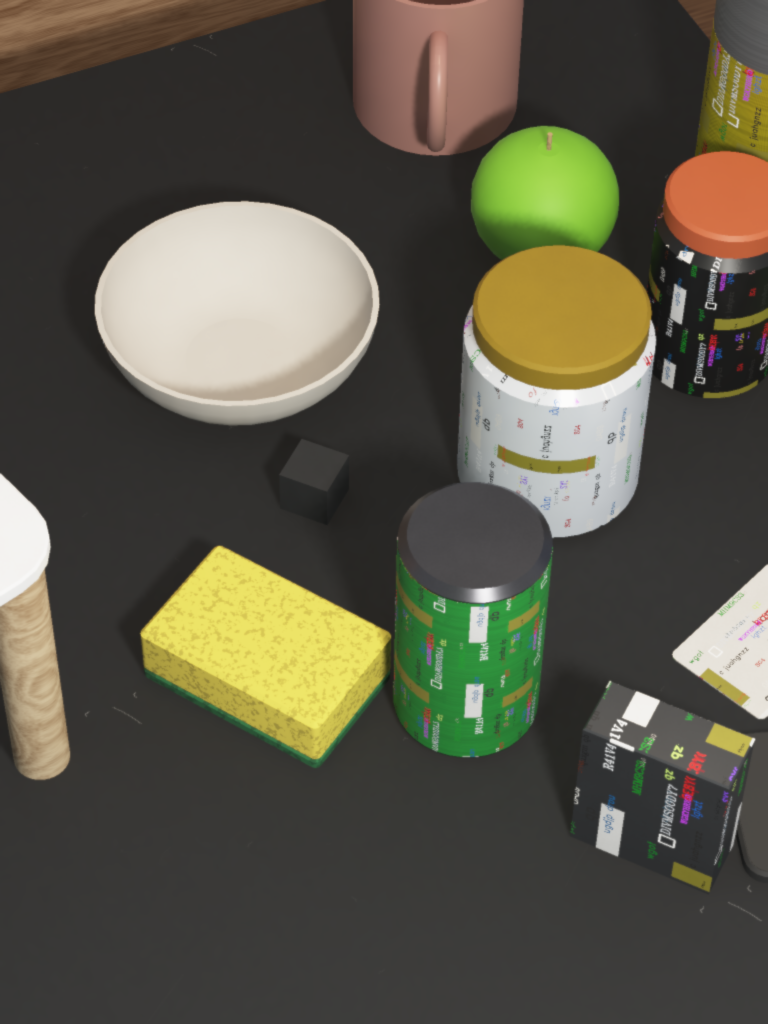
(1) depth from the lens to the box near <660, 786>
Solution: Roughly 112 cm from the viewpoint.
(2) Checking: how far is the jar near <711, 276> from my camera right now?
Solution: Close to 127 cm.
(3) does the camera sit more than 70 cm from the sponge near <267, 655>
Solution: Yep.
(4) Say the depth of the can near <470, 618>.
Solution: That's 112 cm.
